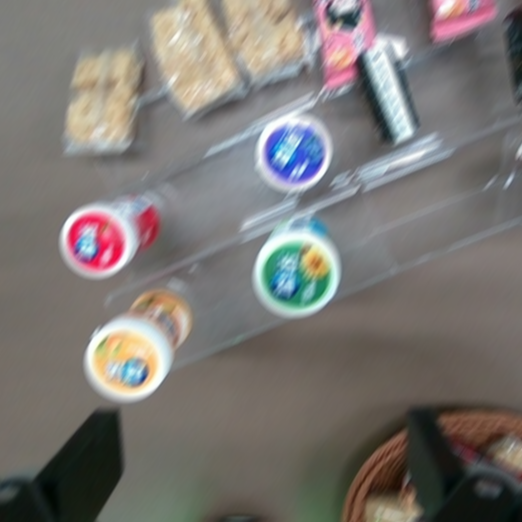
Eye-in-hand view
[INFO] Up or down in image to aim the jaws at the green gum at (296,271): up
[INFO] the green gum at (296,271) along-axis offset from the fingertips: 0.16 metres
